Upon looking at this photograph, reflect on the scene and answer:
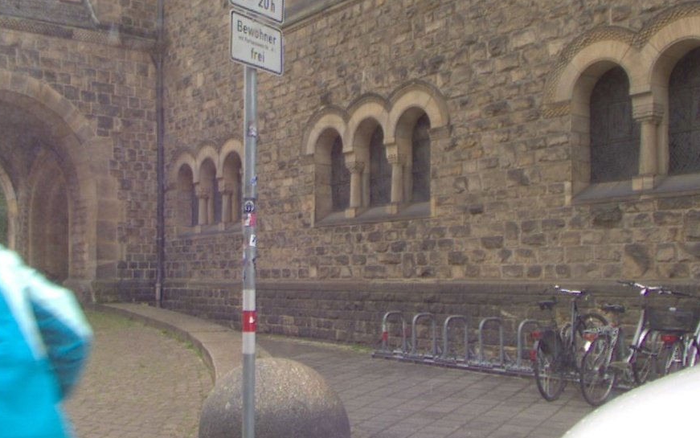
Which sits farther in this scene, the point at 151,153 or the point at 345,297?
the point at 151,153

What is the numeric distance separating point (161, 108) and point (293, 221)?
6.05 meters

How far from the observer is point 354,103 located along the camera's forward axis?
1369 cm

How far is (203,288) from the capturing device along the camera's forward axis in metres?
17.2

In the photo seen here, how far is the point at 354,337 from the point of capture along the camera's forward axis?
523 inches

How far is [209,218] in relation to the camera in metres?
17.9

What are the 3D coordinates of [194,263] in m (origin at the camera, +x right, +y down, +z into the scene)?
(-3.52, 0.96, 17.67)

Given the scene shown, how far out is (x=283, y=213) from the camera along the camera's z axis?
50.0 ft

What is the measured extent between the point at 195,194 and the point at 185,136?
4.37 ft

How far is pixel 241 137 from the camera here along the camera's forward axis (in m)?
16.3

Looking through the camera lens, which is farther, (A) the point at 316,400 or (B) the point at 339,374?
(B) the point at 339,374

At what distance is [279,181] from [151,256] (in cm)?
509

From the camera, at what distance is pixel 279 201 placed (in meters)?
15.4

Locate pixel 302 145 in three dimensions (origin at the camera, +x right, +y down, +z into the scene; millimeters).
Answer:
(-898, -1324, 14944)

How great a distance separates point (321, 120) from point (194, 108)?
4791 mm

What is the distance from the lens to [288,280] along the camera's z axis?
15.0 m

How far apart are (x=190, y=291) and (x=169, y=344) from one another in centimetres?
507

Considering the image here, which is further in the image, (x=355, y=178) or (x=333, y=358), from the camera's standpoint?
(x=355, y=178)

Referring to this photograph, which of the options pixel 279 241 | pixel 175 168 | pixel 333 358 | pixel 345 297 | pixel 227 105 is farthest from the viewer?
pixel 175 168

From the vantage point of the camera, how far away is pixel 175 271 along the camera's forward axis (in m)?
18.4

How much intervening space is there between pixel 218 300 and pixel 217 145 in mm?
3255

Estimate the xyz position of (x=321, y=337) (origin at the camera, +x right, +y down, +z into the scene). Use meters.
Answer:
(-0.50, 2.04, 13.99)

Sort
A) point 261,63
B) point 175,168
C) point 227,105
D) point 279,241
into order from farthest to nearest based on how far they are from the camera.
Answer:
point 175,168 > point 227,105 > point 279,241 > point 261,63
